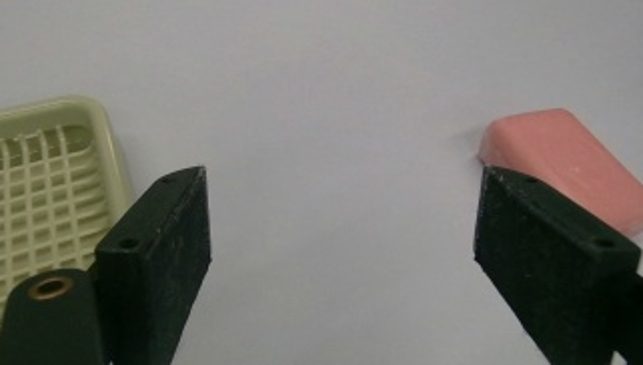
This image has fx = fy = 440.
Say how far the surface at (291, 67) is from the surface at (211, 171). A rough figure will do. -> 10 cm.
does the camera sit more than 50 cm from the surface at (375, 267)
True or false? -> False.
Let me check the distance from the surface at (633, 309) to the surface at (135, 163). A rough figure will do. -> 22 cm.
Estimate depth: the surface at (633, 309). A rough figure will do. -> 7 cm.
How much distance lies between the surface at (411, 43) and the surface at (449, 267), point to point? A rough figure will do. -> 18 cm.
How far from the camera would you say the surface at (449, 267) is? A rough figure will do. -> 21 cm.
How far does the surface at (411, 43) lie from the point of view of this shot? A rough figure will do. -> 32 cm.
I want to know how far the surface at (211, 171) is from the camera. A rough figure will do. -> 23 cm.
